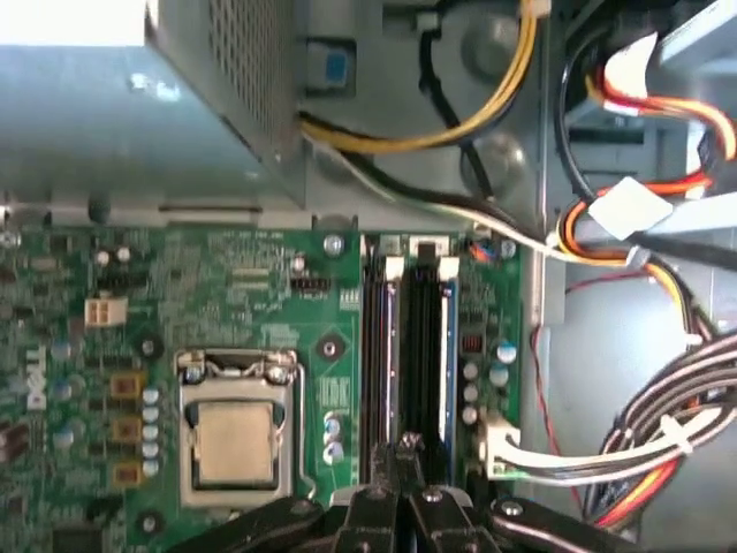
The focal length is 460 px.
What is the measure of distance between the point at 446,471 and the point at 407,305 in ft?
0.214

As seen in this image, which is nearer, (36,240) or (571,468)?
(571,468)

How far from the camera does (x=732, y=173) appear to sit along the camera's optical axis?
116mm

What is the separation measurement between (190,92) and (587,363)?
20.7cm

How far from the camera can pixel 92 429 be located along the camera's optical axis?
190mm

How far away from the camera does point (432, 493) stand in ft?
0.359

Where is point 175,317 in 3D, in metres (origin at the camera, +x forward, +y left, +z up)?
(0.189, 0.080, -0.014)

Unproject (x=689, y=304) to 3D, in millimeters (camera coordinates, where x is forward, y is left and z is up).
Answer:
(160, -114, -8)

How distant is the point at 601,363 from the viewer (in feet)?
0.696

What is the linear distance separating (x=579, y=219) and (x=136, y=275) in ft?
0.578

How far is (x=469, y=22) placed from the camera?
20.0 centimetres

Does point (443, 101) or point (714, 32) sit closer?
point (714, 32)

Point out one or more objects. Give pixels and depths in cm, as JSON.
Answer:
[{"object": "processor socket", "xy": [236, 442], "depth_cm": 18.6}]

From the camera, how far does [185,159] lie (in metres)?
0.104

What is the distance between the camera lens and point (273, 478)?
0.188 meters

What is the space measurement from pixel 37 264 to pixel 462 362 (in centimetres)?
17.9

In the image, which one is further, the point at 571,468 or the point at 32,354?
the point at 32,354

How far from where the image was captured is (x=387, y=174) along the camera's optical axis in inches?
7.18
